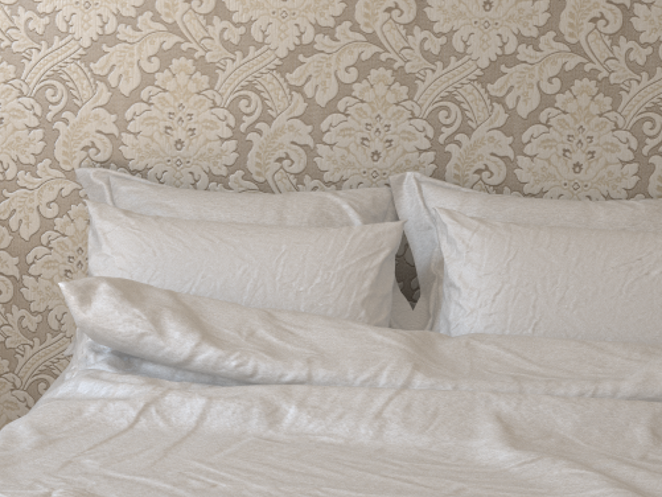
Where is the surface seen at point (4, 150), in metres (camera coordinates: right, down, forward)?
(-0.63, -0.19, 2.20)

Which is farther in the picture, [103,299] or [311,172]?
[311,172]

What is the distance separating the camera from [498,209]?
206cm

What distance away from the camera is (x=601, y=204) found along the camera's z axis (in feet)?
6.84

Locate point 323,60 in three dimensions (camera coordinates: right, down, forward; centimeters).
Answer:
(-2, -35, 216)

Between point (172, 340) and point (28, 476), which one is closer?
point (28, 476)

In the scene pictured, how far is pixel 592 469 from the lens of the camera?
1.46 meters

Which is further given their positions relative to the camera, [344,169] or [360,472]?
[344,169]

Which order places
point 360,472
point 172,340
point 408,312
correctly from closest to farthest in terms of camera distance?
1. point 360,472
2. point 172,340
3. point 408,312

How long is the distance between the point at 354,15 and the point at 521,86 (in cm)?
33

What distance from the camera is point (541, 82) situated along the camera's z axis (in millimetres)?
2160

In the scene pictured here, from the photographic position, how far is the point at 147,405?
155 cm

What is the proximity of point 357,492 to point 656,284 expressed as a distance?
74cm

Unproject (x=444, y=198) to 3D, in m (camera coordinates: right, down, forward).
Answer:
(0.20, -0.09, 2.10)

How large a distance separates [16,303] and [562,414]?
1140mm

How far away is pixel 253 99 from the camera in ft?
7.13

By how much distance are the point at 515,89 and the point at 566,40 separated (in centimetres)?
13

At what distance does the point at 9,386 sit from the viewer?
7.48 ft

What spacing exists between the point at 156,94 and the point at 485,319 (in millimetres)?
759

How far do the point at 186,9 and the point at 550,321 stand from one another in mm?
873

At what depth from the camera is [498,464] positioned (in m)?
1.49

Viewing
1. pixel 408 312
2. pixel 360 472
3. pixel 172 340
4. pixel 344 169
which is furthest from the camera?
pixel 344 169

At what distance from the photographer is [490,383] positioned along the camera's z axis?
1.67m
